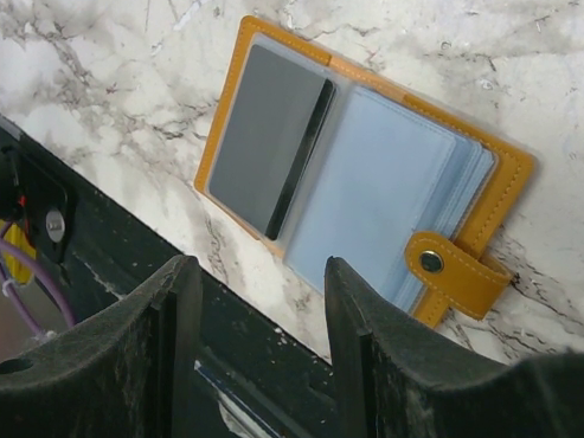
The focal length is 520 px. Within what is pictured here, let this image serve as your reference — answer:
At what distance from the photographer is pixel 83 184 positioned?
394mm

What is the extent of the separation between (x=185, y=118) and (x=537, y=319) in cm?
21.6

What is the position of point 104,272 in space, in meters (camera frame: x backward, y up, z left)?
(-0.387, -0.041, 0.142)

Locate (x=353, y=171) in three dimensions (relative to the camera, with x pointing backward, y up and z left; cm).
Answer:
(-22.2, 2.1, -2.6)

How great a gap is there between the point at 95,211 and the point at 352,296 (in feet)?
1.067

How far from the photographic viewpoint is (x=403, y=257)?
21.0cm

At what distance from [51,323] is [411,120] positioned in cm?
38.8

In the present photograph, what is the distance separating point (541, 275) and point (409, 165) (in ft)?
0.209

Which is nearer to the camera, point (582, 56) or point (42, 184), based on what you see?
point (582, 56)

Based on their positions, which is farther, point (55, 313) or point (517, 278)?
point (55, 313)

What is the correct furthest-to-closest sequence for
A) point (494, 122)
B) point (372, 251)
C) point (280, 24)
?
point (280, 24) → point (372, 251) → point (494, 122)

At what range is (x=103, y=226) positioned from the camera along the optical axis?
38.4cm

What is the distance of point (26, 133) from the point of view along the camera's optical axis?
0.450 metres

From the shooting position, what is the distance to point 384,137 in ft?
0.694

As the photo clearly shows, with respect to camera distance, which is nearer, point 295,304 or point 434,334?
point 434,334

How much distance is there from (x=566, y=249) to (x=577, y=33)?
0.075 metres

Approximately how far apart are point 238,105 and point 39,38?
250mm

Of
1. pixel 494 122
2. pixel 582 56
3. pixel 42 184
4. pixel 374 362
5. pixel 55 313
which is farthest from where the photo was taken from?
pixel 55 313

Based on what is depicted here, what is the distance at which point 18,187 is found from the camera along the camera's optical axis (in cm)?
43.9

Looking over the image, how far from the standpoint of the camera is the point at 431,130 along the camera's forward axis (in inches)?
7.81

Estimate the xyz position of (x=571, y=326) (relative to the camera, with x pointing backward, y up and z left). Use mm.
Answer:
(-188, -39, -101)

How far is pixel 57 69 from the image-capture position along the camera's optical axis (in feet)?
1.309

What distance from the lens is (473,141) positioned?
19.2 centimetres
